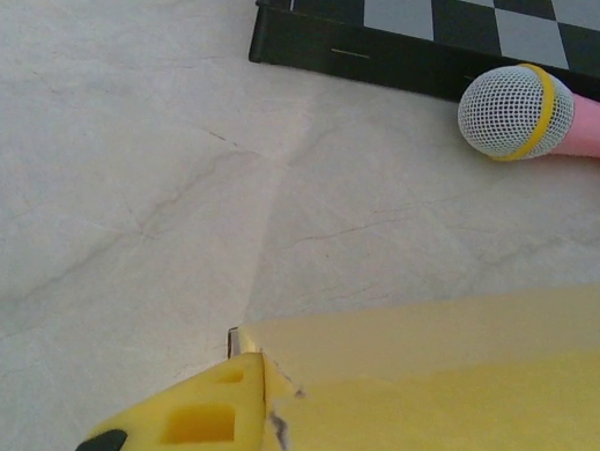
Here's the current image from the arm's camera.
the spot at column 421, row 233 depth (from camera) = 24 cm.
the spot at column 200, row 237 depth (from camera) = 22 cm.
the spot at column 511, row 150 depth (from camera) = 25 cm.
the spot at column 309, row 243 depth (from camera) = 23 cm.
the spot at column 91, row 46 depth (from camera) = 25 cm.
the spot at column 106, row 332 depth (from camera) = 19 cm.
